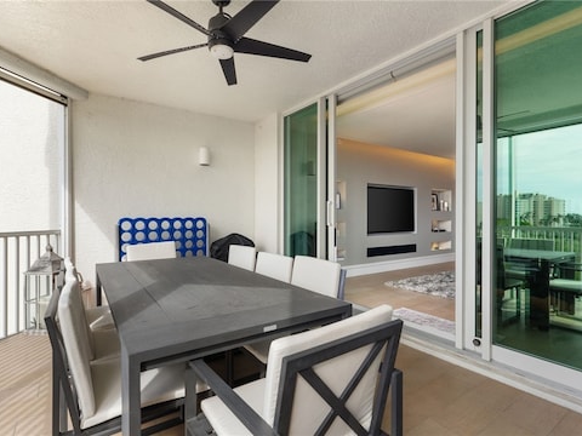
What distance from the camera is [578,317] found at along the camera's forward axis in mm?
1926

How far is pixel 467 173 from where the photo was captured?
238 cm

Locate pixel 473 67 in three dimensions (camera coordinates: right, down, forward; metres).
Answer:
(1.38, -1.14, 2.35)

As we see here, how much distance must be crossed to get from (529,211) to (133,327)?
2.46 meters

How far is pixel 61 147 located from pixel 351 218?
4.45 m

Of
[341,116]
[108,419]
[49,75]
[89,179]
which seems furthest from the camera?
[341,116]

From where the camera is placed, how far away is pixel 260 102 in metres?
4.04

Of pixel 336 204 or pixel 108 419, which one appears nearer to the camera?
pixel 108 419

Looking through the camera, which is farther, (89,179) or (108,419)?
(89,179)

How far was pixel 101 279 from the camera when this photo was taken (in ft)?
6.32

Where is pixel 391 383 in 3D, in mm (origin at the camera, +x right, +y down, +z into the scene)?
(342, 567, 1059)

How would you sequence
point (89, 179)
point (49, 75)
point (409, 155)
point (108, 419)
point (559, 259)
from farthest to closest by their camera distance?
point (409, 155) > point (89, 179) > point (49, 75) > point (559, 259) > point (108, 419)

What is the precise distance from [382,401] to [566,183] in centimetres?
186

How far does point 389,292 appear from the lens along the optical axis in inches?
169

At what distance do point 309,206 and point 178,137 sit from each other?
210 cm

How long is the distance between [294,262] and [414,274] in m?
4.14

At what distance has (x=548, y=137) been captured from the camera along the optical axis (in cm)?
202

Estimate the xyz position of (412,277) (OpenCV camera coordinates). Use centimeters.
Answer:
(208, 102, 529)

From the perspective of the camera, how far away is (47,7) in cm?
212

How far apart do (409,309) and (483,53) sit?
253cm

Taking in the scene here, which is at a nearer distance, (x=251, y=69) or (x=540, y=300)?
(x=540, y=300)

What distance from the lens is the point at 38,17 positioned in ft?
7.29

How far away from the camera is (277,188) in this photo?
450cm
